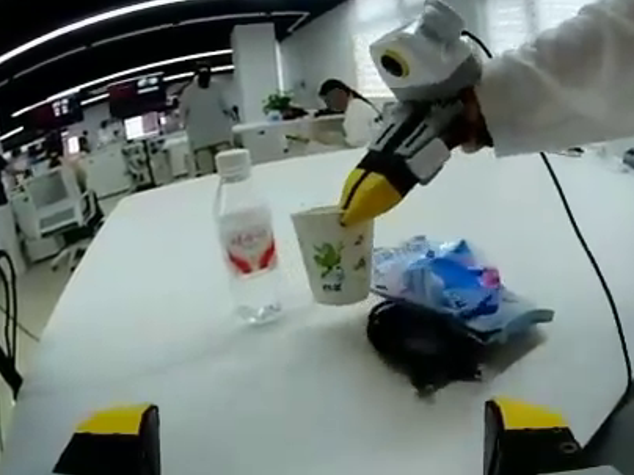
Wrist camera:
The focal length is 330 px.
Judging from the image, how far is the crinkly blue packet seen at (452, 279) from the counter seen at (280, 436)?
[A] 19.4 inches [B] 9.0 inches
B
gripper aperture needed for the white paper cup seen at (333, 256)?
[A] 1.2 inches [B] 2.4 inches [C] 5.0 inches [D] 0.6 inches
B
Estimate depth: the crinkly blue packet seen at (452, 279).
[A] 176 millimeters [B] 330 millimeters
B
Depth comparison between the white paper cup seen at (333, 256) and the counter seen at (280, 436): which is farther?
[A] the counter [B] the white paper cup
B
